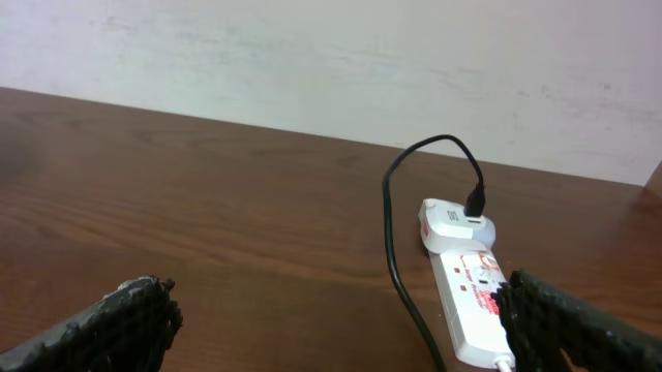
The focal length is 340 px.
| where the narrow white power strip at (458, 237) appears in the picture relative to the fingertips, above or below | Above |
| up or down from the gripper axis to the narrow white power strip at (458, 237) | Down |
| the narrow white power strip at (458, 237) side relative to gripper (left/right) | Right |
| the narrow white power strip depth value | 34 centimeters |
